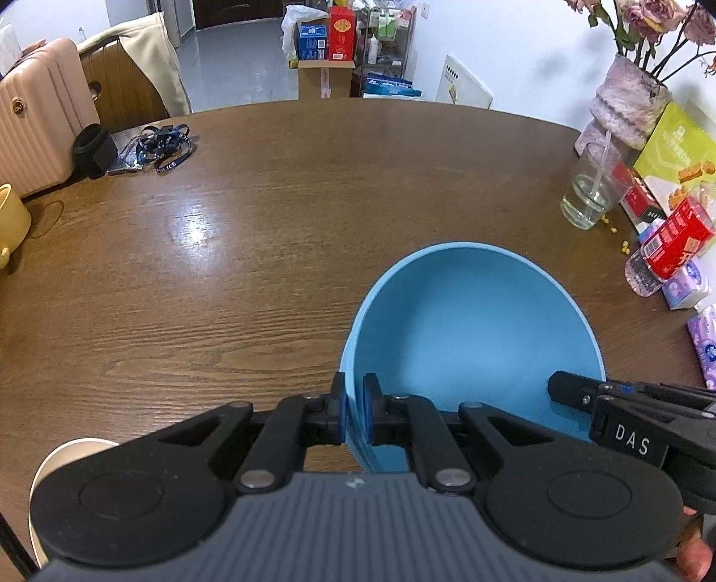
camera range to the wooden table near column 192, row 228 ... 34.1 centimeters
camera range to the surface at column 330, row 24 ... 127.7 centimeters
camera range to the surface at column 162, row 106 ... 53.3 centimeters
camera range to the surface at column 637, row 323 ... 33.0 centimeters
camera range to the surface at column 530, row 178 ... 44.4 centimeters
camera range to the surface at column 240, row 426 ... 8.0 centimeters
